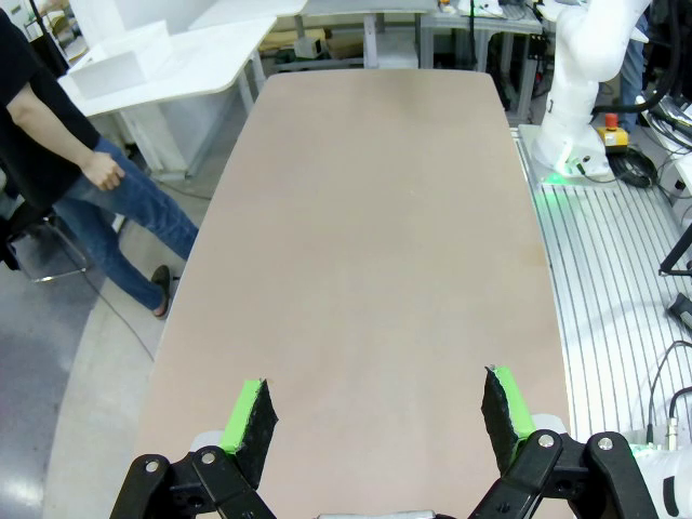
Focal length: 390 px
1. Point x=311, y=399 and the basket located at x=120, y=70: distance in mm?
1273
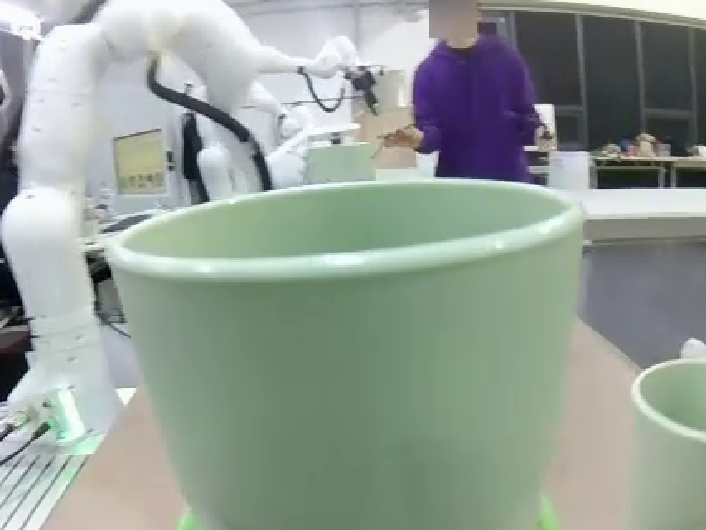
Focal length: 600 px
2. Point x=355, y=469 and point x=179, y=151: distance in mm?
3402
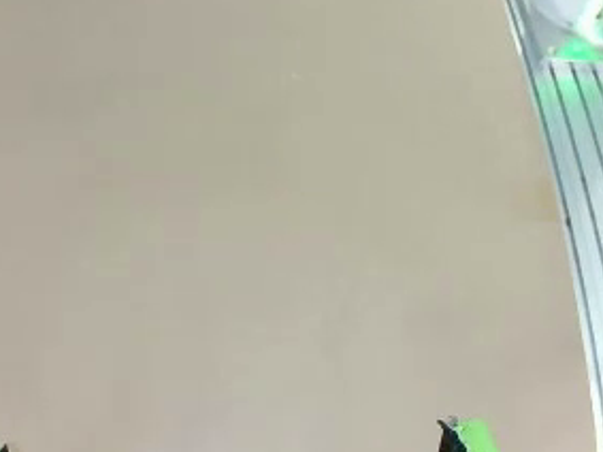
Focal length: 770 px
3. Point x=444, y=259 and point x=401, y=418: distance in mm?
137
